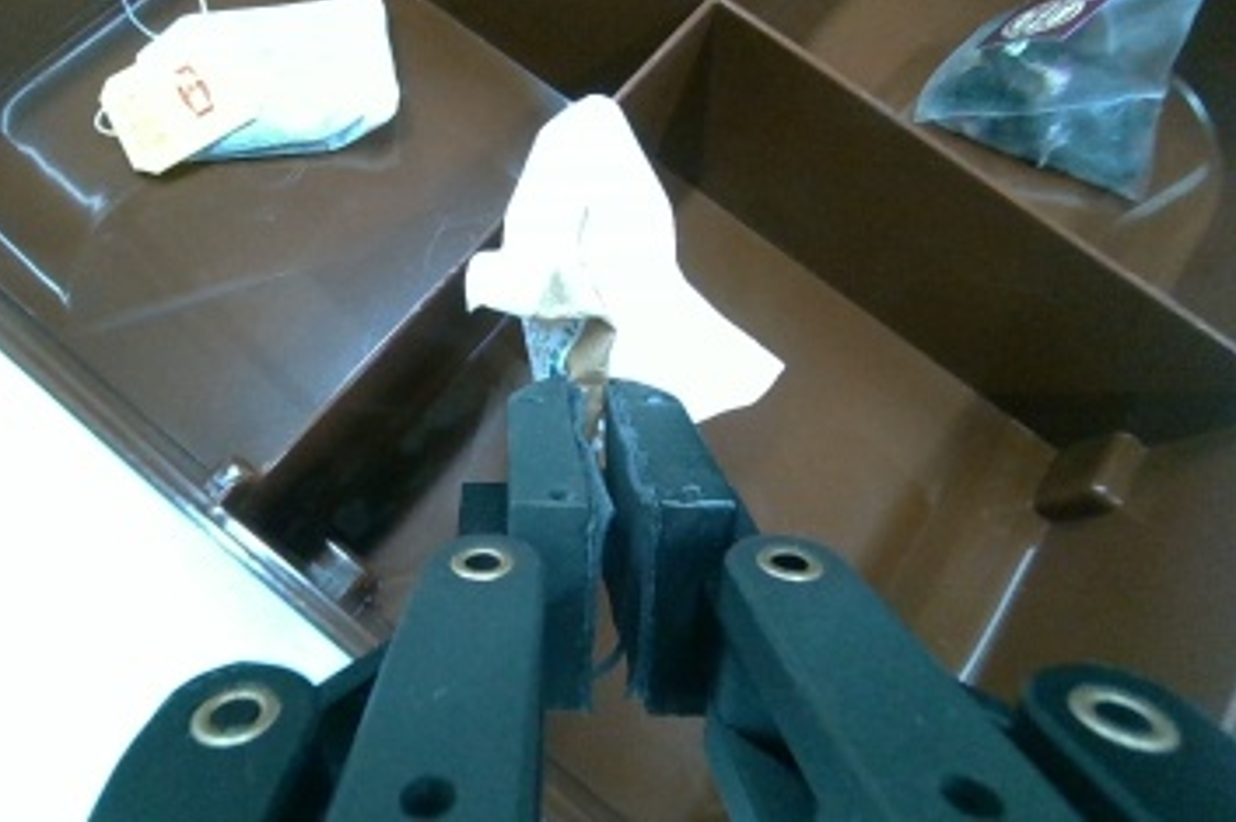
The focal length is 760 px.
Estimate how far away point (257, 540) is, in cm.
9.5
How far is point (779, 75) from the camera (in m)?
0.15
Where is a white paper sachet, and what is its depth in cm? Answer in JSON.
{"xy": [579, 267], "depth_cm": 10.3}
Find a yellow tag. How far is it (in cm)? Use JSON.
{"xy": [173, 99], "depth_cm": 17.1}
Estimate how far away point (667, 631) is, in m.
0.08
